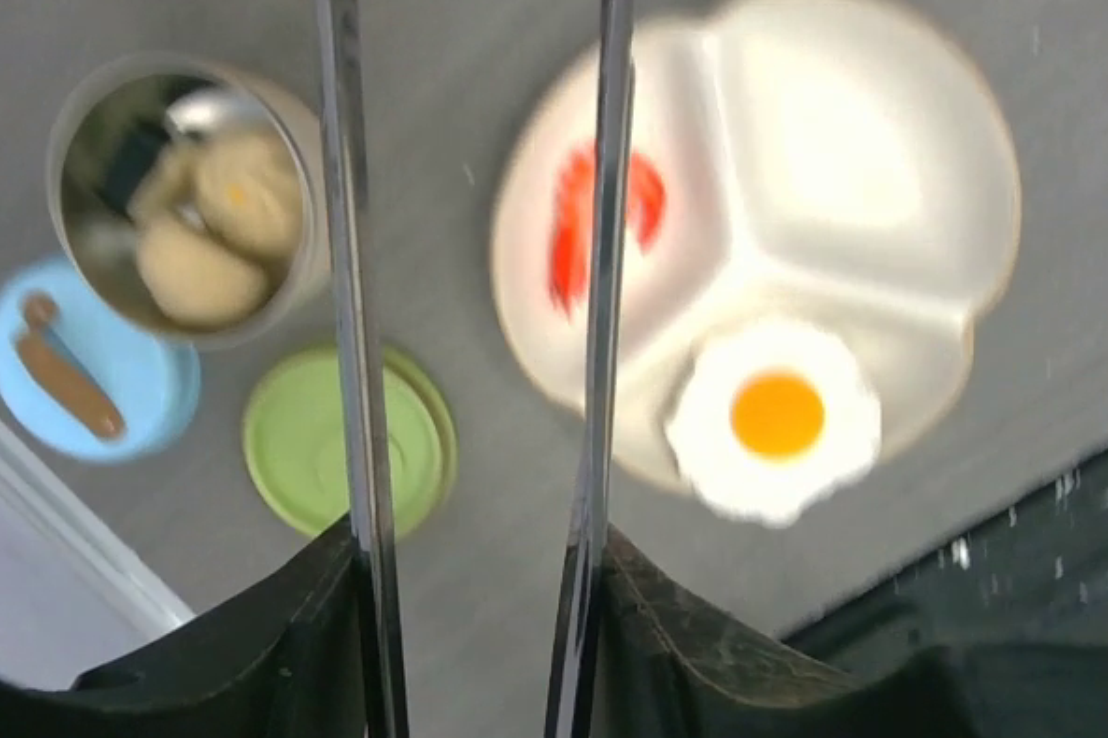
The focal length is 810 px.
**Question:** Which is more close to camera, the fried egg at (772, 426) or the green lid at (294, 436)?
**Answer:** The fried egg

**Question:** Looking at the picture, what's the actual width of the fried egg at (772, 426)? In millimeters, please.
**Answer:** Approx. 90 millimeters

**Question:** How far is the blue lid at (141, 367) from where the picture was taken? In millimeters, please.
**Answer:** Approx. 406 millimeters

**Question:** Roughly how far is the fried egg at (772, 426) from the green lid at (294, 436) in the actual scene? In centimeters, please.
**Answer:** Approx. 23.5 centimeters

